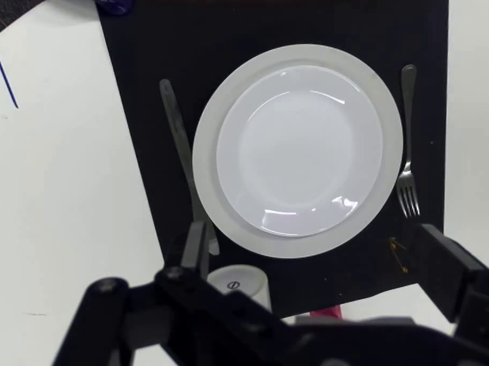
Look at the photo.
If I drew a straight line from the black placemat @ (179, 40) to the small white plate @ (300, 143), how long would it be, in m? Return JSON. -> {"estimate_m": 0.170}
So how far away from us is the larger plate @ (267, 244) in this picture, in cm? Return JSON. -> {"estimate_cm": 43.4}
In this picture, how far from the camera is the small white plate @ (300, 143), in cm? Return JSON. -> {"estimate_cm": 41.6}
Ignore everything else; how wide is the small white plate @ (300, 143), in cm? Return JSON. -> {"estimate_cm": 19.0}
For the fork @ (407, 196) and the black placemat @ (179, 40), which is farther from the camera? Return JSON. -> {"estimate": "fork"}
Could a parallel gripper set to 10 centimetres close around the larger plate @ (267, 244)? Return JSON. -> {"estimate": false}
